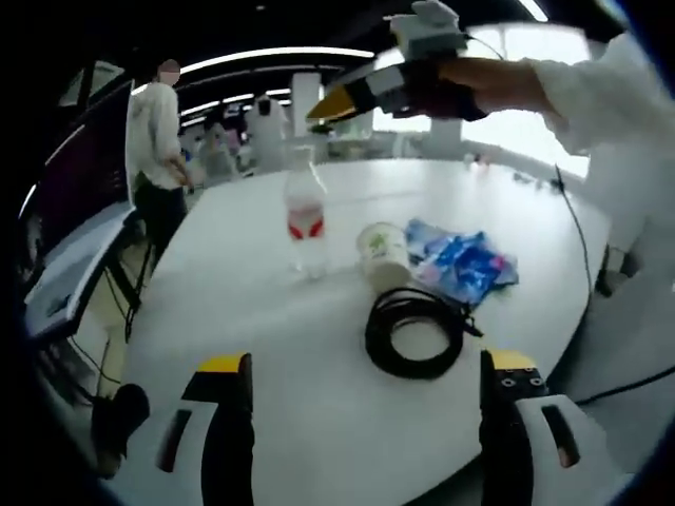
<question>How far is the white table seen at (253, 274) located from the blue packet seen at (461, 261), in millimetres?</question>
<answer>Roughly 311 mm in a straight line.</answer>
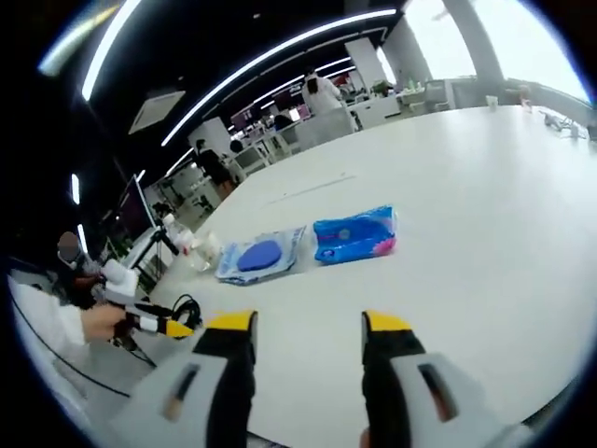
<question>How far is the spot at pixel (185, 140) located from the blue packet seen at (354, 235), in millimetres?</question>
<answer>Roughly 6017 mm in a straight line.</answer>
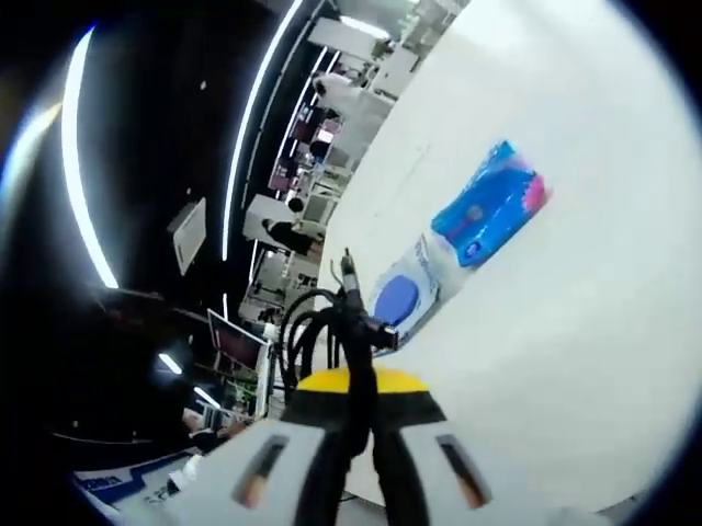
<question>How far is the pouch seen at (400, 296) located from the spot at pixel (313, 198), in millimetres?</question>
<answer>Roughly 2852 mm in a straight line.</answer>
